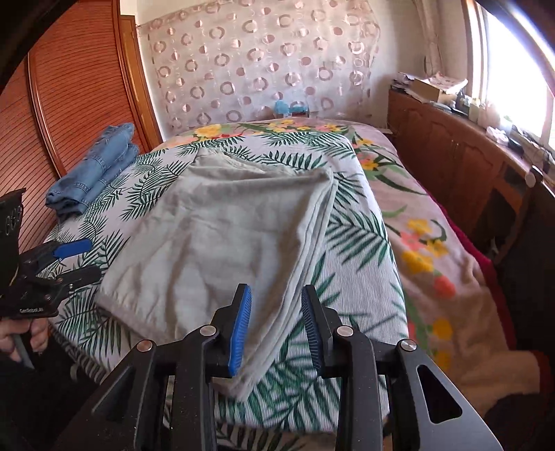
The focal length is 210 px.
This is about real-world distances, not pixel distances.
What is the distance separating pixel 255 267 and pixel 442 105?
5.595 feet

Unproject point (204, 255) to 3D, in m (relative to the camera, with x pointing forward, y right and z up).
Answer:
(0.162, -0.053, -0.011)

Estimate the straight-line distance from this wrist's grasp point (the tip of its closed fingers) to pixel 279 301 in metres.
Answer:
0.002

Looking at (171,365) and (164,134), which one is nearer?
(171,365)

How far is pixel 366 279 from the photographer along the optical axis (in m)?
0.14

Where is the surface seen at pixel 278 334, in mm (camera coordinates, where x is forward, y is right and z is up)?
(122, 2, -54)

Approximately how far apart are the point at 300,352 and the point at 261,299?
1.60 inches

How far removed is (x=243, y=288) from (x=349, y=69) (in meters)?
2.25

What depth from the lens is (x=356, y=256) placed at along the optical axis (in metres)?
0.16

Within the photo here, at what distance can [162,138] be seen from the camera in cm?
212.6

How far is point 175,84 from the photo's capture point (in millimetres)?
1679

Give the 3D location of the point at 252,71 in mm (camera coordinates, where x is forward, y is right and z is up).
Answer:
(1627, -215, 1576)

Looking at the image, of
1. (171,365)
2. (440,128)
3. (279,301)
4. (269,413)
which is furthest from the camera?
(440,128)

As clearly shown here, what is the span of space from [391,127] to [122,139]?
213.3cm

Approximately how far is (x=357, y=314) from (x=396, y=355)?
0.06 metres

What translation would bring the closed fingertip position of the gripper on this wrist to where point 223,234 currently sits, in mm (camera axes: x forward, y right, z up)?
(46, -42, 42)

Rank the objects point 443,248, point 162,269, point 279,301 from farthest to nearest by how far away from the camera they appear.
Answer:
1. point 443,248
2. point 162,269
3. point 279,301

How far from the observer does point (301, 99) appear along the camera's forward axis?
1.81 m

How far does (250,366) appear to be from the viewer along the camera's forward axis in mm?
109

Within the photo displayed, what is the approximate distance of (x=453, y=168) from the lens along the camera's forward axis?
0.99 meters

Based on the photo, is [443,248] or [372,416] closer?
[372,416]

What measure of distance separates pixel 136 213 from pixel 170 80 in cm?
229.5

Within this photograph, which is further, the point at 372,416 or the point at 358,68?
the point at 358,68

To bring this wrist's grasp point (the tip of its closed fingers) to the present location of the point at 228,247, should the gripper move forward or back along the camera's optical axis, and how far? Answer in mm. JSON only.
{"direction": "forward", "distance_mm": 37}

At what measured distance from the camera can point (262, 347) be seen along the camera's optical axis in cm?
11.6

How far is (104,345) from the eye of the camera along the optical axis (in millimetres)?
122

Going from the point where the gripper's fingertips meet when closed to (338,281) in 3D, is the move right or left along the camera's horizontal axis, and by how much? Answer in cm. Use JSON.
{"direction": "right", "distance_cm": 4.1}
